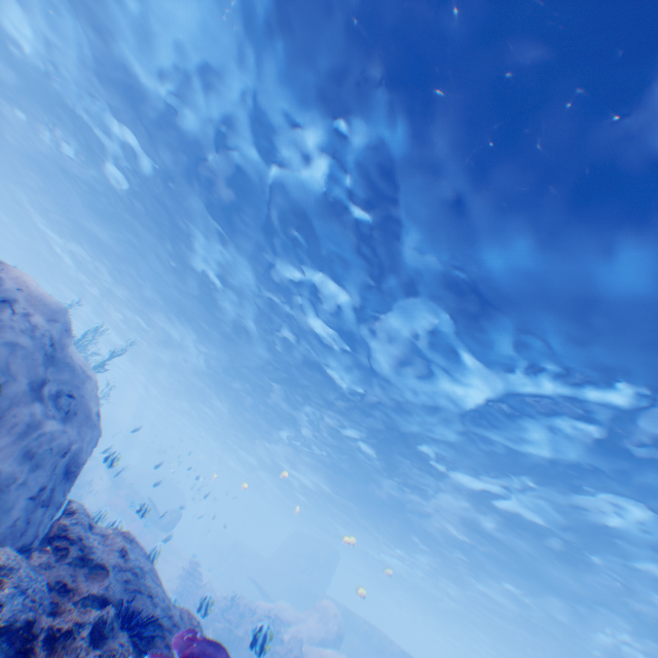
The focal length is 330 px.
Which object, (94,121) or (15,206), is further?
(15,206)

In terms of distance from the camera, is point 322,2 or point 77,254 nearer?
point 322,2

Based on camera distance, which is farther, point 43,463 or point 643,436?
point 643,436

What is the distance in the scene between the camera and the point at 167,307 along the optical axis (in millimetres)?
23078

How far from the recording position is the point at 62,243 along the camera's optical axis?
2630 cm

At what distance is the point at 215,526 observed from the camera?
164 feet

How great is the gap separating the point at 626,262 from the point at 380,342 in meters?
7.66

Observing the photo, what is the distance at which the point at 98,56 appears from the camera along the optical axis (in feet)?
37.0

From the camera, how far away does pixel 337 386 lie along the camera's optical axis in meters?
17.2

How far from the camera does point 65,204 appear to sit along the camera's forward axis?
68.7 ft

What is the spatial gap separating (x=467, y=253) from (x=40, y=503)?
10.00 meters

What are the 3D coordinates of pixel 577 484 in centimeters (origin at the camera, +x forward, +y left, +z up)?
(1223, -923, -579)

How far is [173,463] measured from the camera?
4103 cm

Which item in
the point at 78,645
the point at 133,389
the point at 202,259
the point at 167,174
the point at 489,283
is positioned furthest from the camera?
the point at 133,389

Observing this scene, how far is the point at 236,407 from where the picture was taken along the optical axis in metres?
29.7

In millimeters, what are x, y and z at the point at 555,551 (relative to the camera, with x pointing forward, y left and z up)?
(16109, -11100, -10899)

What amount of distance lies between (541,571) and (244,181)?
2466 centimetres

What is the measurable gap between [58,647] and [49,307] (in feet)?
16.9

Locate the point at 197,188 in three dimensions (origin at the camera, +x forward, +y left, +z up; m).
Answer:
(12.98, 5.17, 5.54)

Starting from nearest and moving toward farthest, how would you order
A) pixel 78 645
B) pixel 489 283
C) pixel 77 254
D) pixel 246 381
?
1. pixel 78 645
2. pixel 489 283
3. pixel 246 381
4. pixel 77 254

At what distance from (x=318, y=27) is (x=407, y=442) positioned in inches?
648

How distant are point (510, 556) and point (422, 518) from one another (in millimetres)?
5508

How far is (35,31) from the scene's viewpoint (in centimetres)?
1218
